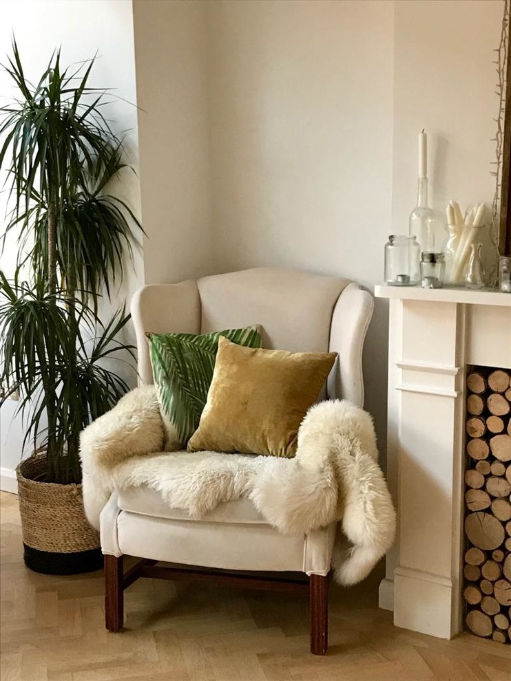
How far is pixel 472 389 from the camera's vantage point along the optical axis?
250 cm

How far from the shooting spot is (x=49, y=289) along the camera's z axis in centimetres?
299

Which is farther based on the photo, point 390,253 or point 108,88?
point 108,88

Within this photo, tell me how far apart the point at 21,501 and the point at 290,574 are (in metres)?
1.00

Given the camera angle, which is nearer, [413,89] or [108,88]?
[413,89]

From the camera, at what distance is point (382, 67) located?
290 cm

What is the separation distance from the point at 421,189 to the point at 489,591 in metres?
1.22

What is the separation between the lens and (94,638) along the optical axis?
102 inches

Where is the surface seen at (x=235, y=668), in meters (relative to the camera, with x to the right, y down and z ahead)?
(-0.06, 0.93, 2.41)

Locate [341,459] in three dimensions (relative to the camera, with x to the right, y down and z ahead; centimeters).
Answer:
(24, 33, 235)

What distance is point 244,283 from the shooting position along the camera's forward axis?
121 inches

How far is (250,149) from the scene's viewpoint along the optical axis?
10.7 ft

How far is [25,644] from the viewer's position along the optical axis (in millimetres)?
2553

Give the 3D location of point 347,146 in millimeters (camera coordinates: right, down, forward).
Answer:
(328, -692, 3027)

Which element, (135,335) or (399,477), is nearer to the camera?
(399,477)

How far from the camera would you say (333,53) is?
3.00 m

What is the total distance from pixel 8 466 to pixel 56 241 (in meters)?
1.25

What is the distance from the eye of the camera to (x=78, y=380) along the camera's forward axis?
2938 millimetres

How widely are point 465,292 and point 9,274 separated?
2.01m

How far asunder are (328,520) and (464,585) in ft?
1.94

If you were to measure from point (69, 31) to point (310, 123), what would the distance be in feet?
3.13
